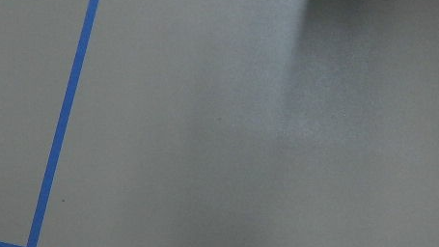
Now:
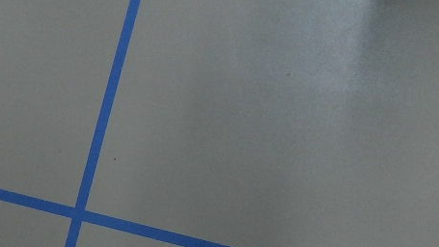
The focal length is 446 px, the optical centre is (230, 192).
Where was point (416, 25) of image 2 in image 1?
[331, 72]
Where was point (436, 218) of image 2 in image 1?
[356, 245]
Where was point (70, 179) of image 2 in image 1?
[22, 221]
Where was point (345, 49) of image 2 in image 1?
[270, 95]
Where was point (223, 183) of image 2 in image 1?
[163, 220]
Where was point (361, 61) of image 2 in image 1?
[284, 105]
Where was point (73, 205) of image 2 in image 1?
[24, 244]
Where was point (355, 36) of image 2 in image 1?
[278, 83]
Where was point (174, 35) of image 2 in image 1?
[115, 86]
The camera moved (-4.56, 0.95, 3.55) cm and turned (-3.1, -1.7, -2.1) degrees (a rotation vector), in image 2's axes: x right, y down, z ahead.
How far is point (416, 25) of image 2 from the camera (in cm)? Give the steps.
In image 1: (331, 72)
Lens distortion: small
With the camera's turn undone = (331, 72) rotated by (3.1, 1.7, 2.1) degrees = (352, 49)
Shift in x = 352 - 416 = -64 px
Pixels from centre = 352 - 230 = 122 px
Depth = (focal length · move right - pixels from centre · move ahead) / shift = (446 · (-4.56) - 122 · 3.55) / (-64) = (-2033.76 - 433.1) / (-64) = -2466.86 / (-64) = 38.5 cm
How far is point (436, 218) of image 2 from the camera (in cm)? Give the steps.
In image 1: (356, 245)
Lens distortion: small
With the camera's turn undone = (356, 245) rotated by (3.1, 1.7, 2.1) degrees = (368, 226)
Shift in x = 368 - 436 = -68 px
Pixels from centre = 368 - 230 = 138 px
Depth = (focal length · move right - pixels from centre · move ahead) / shift = (446 · (-4.56) - 138 · 3.55) / (-68) = (-2033.76 - 489.9) / (-68) = -2523.66 / (-68) = 37.1 cm
